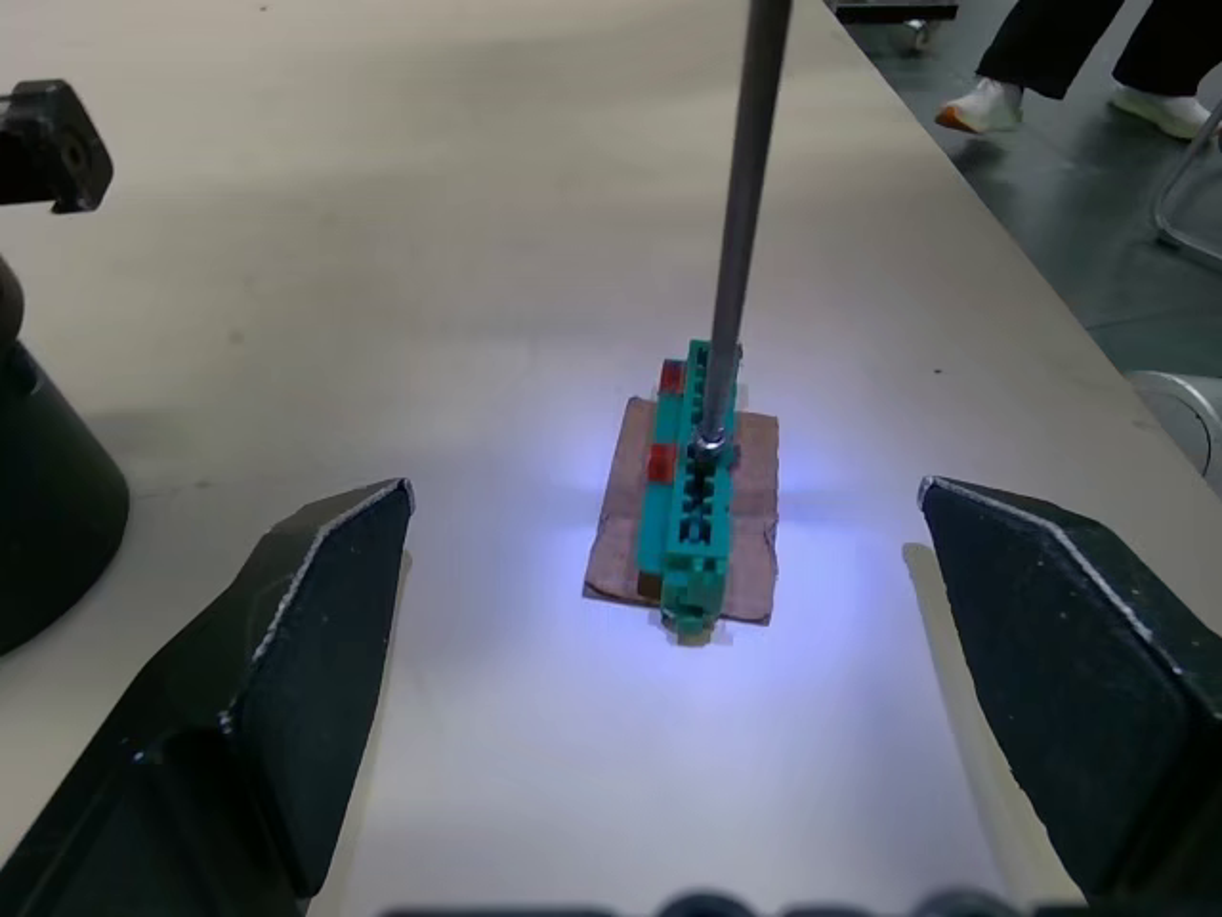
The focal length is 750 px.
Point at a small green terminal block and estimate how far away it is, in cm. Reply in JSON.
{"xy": [684, 514], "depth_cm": 9.5}
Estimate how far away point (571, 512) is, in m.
0.12
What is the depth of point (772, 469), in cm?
12.2
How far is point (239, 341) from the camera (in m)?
0.15
